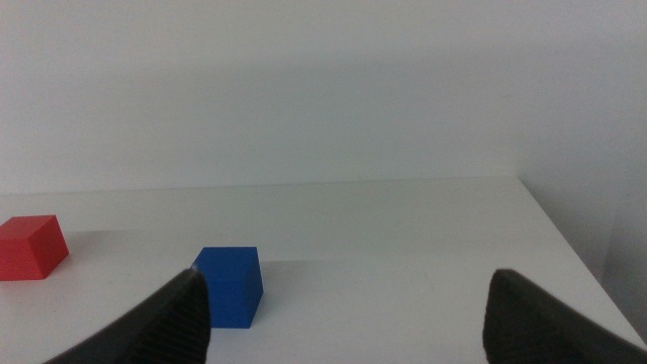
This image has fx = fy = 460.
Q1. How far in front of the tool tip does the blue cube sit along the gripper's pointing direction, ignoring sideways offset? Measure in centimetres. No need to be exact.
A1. 22

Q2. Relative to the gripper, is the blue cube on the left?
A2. Yes.

